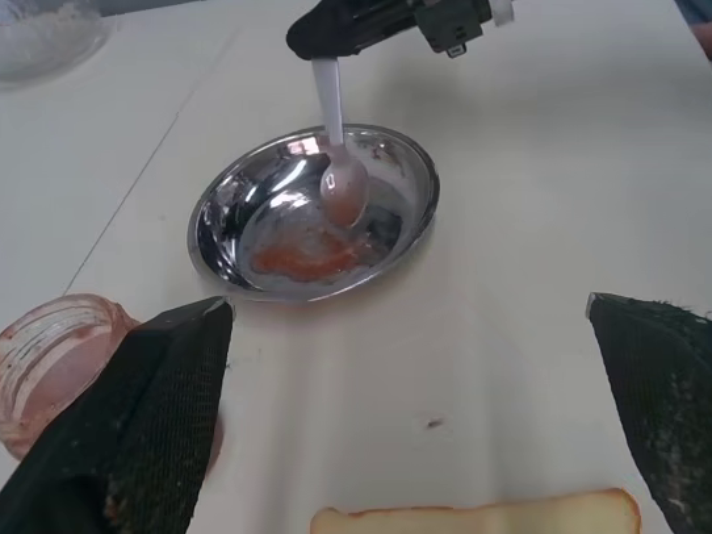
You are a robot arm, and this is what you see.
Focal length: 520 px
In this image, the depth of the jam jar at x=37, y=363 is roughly 7 inches.
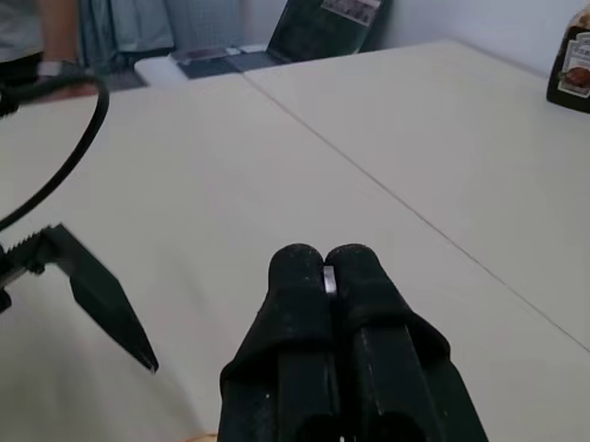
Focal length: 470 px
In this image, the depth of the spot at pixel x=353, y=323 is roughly 3 inches.
